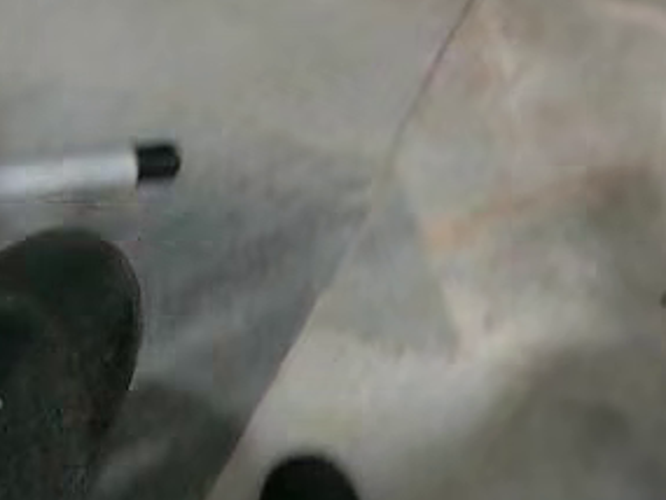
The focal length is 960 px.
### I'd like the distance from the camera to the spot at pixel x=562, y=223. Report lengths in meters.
0.675

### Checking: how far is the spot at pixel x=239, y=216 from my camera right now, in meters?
0.681

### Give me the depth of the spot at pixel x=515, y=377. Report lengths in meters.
0.661

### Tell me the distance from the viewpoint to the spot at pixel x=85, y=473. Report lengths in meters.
0.092

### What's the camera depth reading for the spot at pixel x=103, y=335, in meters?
0.091

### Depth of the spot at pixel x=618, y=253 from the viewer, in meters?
0.672

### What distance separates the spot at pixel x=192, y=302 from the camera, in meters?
0.673

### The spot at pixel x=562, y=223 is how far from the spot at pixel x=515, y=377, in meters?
0.114

